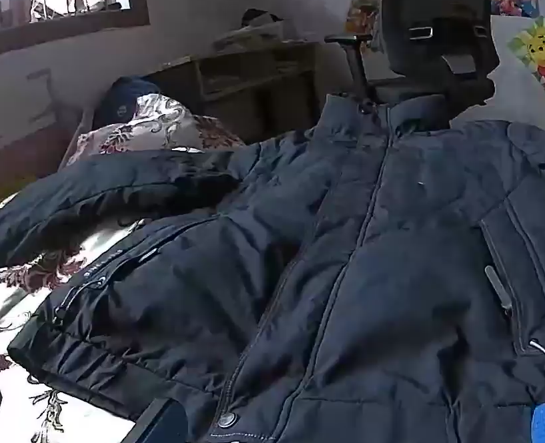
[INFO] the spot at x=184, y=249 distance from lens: 39 centimetres
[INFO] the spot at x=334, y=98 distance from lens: 74 centimetres
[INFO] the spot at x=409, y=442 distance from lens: 19 centimetres
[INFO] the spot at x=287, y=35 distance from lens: 207 centimetres
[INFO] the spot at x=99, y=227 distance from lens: 56 centimetres
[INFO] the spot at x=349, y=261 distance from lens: 37 centimetres
